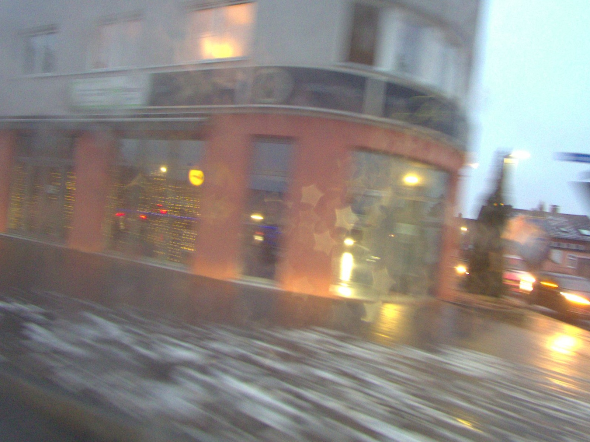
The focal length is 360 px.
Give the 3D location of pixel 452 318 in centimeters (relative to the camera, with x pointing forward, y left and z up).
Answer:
(695, -306, -183)

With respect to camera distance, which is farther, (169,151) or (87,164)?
(87,164)

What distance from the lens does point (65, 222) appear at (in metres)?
9.93

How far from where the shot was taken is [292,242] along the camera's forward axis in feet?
23.0

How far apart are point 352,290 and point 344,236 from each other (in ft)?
3.60

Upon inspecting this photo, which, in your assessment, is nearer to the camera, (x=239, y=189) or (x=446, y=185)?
(x=239, y=189)

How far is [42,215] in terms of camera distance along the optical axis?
10.1 m

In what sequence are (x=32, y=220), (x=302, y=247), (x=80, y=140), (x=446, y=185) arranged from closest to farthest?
(x=302, y=247) → (x=446, y=185) → (x=80, y=140) → (x=32, y=220)

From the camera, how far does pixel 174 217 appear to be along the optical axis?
326 inches

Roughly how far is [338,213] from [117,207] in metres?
5.68

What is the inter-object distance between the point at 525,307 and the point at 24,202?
44.3 feet

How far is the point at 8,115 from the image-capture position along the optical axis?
10.5 meters

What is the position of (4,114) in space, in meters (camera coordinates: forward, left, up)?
(10.67, 8.27, 2.93)

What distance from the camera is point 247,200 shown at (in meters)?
7.40

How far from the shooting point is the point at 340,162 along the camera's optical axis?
6.99 m

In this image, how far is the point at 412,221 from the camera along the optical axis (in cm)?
928

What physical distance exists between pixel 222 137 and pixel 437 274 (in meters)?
5.80

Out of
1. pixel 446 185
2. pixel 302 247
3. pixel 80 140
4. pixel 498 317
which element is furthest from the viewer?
pixel 80 140

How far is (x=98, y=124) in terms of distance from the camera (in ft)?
28.8

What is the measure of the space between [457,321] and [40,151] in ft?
37.6

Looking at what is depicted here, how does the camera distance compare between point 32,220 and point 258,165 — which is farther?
point 32,220

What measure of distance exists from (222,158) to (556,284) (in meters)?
11.4

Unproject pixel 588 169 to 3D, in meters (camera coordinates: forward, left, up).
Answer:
(6.54, -5.37, 0.91)
